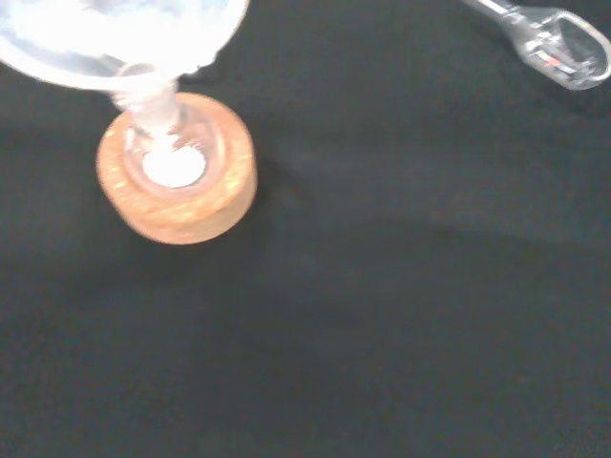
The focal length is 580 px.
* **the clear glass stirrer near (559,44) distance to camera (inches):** 14.3
